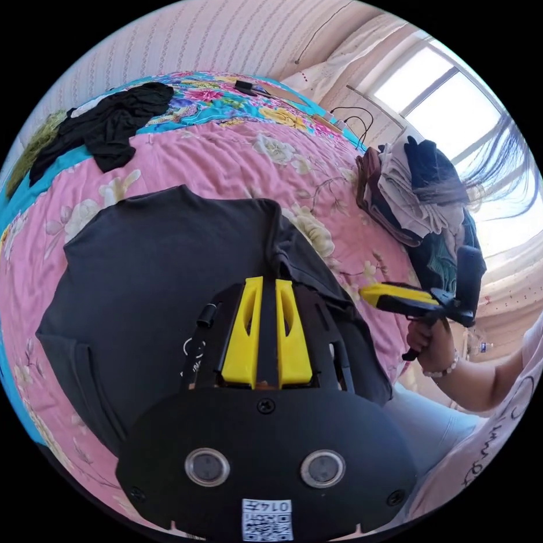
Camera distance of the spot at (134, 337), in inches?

It's 5.5 in away.

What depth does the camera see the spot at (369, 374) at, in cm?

Approximately 24.3 cm.

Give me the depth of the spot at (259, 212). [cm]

Depth: 26.5 cm.

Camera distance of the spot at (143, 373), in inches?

Its depth is about 5.1 in.

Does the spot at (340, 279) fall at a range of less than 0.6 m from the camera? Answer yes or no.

Yes

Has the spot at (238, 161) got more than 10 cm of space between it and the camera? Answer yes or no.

Yes

